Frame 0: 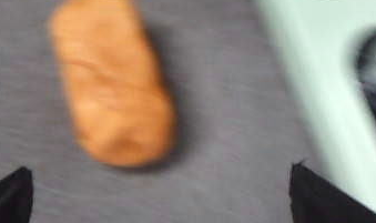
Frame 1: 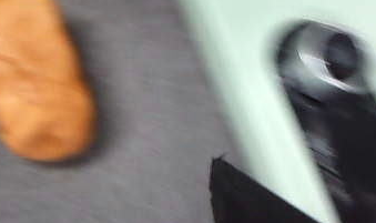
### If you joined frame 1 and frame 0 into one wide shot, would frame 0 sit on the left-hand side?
yes

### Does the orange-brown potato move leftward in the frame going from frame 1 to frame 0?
no

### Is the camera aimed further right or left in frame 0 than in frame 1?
left

